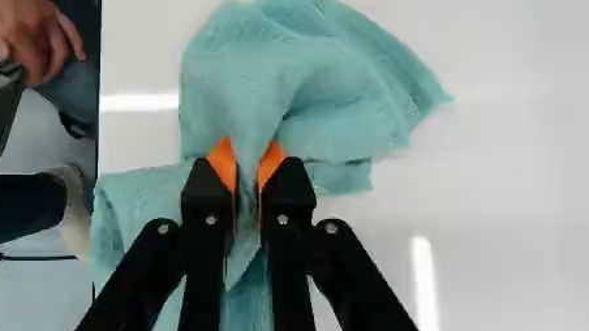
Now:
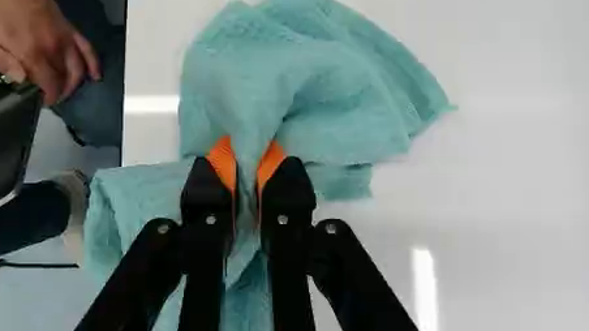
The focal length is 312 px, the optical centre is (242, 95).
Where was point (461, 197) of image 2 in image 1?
[429, 148]
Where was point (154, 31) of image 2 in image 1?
out of view
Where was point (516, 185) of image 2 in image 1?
[482, 136]
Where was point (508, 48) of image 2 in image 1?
[474, 5]
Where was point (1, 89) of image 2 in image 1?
out of view
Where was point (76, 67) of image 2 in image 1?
[60, 45]
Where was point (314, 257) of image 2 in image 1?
on the gripper
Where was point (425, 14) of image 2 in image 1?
out of view
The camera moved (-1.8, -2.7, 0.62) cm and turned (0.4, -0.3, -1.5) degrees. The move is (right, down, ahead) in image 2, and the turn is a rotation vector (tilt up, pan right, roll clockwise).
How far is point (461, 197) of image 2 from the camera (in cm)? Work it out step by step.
Same point in image 1: (429, 148)
Lens distortion: small
With the camera's turn undone = (429, 148) rotated by (-0.4, 0.3, 1.5) degrees = (430, 155)
Disparity in y = 155 - 197 = -42 px
Pixels from centre = 155 - 95 = 60 px
Depth = (focal length · move down - pixels from centre · move ahead) / disparity = (312 · (-2.7) - 60 · 0.62) / (-42) = (-842.4 - 37.2) / (-42) = -879.6 / (-42) = 20.9 cm
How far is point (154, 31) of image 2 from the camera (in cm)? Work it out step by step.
Same point in image 1: out of view, so can't triangulate
Depth ≈ 23.1 cm
